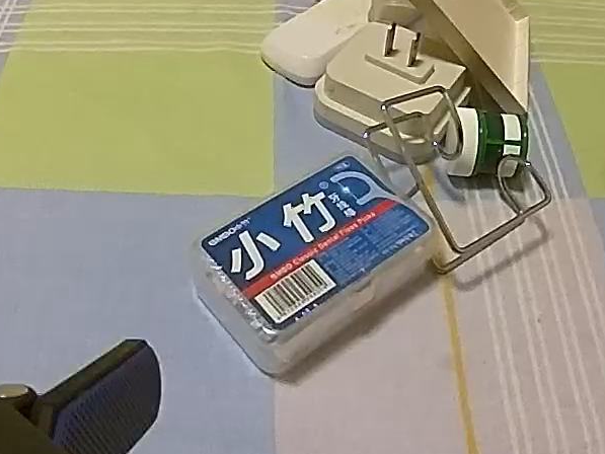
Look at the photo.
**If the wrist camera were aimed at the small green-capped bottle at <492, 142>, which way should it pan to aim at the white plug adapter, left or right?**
Left.

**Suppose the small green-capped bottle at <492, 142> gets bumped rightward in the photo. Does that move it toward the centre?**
No.

